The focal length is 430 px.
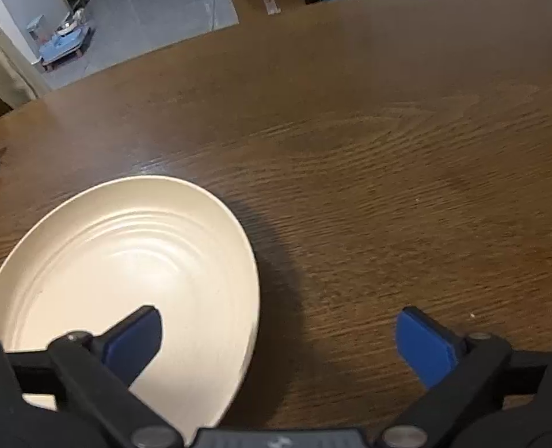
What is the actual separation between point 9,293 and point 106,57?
2.52 metres

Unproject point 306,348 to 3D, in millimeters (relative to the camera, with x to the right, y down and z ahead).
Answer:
(15, 64, 210)

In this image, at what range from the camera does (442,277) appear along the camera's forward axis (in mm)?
214

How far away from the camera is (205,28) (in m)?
2.21

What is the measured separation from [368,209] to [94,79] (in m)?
0.38

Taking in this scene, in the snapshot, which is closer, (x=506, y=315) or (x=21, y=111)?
(x=506, y=315)

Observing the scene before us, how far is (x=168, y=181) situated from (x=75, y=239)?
82mm

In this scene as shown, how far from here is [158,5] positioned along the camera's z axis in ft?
8.75

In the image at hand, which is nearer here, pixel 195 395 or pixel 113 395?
pixel 113 395

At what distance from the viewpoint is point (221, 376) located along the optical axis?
0.647 ft

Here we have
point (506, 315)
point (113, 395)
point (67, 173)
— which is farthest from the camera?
point (67, 173)

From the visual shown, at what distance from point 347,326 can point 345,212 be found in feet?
0.24

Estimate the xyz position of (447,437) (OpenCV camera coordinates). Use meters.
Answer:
(0.027, 0.034, 0.058)

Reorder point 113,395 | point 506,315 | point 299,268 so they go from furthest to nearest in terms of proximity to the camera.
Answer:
point 299,268, point 506,315, point 113,395

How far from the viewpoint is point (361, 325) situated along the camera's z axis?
21.0cm

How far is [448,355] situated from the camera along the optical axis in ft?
0.32

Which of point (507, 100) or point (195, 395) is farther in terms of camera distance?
point (507, 100)

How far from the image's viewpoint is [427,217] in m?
0.24

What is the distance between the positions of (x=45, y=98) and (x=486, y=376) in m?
0.54

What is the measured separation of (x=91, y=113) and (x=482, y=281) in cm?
38.8

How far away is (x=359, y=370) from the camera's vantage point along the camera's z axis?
0.647 ft

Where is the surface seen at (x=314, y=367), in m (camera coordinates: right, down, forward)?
(0.019, 0.071, 0.203)

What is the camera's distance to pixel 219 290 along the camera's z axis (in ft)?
0.74
